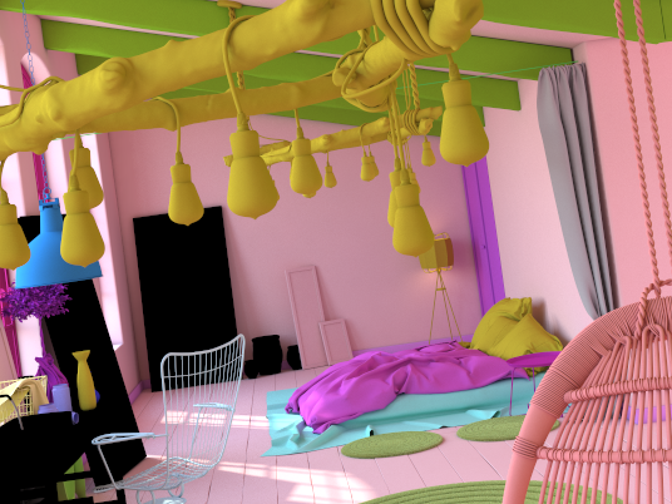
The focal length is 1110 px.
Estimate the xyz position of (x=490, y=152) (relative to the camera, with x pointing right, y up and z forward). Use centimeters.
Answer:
(174, 112, 1252)

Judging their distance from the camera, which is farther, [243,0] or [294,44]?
[243,0]

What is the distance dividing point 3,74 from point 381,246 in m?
6.66

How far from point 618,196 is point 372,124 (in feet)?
6.86

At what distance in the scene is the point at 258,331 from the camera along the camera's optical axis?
14.4 m

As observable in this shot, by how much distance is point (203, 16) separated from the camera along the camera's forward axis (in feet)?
28.3

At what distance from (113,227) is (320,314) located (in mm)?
2848

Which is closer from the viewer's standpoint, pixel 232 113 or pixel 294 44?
pixel 294 44

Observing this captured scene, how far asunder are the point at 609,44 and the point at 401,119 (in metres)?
1.94

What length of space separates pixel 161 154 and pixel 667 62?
7.50 m

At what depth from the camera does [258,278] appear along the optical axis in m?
14.4

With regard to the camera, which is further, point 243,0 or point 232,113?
point 243,0

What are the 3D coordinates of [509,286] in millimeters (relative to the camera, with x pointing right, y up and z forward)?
(1945, -382, 12564)

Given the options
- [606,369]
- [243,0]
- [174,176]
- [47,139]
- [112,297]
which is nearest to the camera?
[606,369]

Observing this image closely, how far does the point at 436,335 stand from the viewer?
572 inches

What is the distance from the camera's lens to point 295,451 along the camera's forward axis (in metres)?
9.11

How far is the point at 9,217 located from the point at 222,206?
37.4 feet

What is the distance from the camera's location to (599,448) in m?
2.16

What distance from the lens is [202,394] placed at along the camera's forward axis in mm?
13153

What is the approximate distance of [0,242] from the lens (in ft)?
9.64

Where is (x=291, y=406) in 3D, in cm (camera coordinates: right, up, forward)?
(-44, -150, 1091)

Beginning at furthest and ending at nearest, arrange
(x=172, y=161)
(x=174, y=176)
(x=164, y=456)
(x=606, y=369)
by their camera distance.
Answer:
(x=172, y=161) > (x=164, y=456) > (x=174, y=176) > (x=606, y=369)

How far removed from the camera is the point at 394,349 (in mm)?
14482
